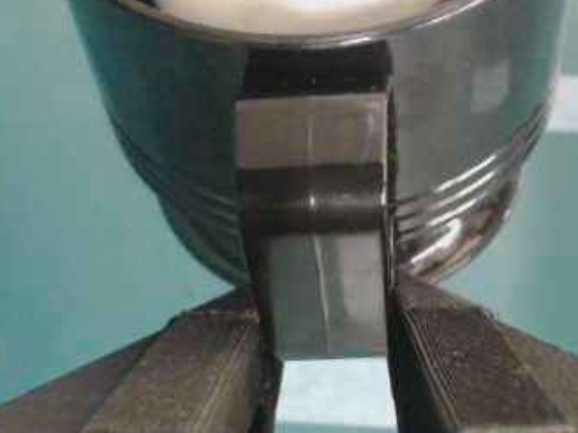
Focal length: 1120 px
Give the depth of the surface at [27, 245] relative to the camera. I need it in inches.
approx. 12.0 in
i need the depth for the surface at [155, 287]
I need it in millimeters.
approx. 295 mm
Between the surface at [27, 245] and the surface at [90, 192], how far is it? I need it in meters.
approx. 0.022 m
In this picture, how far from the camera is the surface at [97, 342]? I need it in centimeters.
approx. 29.1 cm
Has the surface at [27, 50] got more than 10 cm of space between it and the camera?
yes
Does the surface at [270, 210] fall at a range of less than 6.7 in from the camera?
yes
